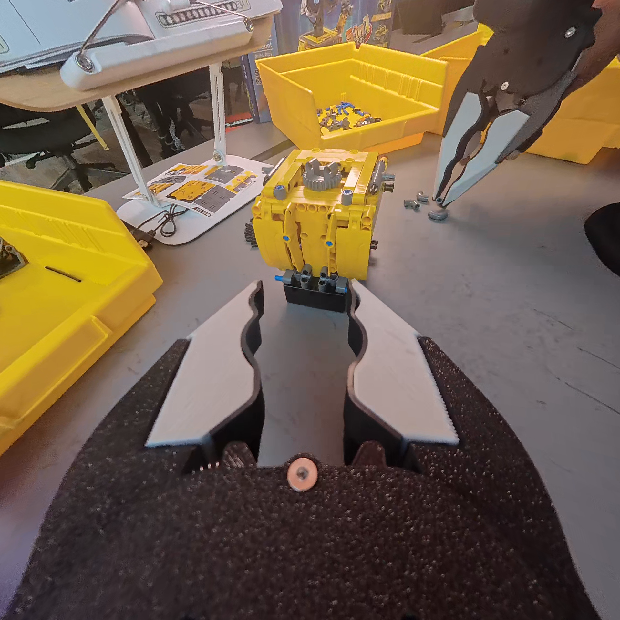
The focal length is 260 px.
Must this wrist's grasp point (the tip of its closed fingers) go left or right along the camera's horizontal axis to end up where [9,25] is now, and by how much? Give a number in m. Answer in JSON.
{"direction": "left", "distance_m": 0.210}

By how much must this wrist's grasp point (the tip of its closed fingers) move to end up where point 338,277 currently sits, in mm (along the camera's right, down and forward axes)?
(25, -13, 72)

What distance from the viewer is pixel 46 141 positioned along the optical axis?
1.535 meters

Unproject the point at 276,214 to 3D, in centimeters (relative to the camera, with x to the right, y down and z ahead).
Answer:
(-2.5, -7.1, 19.3)

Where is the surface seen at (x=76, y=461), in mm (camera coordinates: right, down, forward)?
(-61, 40, 68)

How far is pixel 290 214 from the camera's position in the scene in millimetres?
185

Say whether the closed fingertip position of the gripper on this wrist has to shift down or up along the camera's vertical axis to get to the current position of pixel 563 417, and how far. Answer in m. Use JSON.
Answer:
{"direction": "down", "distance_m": 0.086}

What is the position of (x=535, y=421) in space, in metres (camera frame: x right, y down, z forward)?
(0.150, 0.074, 0.173)

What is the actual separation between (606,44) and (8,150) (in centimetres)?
246.0

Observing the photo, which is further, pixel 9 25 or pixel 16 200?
pixel 16 200

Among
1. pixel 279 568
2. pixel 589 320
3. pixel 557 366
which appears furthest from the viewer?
pixel 589 320

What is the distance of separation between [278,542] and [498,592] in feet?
0.111

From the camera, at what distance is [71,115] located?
1.548 meters

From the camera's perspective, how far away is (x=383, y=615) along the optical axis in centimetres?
3.7

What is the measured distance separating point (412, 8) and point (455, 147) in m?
0.787

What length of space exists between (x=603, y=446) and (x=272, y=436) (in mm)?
209

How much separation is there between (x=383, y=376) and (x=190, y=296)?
244 mm

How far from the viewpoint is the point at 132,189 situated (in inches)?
16.96

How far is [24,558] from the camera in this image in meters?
0.151

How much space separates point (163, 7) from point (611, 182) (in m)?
0.544

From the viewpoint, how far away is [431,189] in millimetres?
360

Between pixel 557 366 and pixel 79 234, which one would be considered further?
pixel 79 234

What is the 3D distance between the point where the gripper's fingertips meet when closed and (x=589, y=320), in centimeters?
24.1

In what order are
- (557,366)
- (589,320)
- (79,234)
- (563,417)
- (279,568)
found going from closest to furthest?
(279,568)
(563,417)
(557,366)
(589,320)
(79,234)

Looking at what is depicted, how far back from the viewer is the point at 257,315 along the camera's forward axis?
0.345 feet

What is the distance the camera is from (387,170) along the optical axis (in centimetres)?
40.4

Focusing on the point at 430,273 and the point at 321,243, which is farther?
the point at 430,273
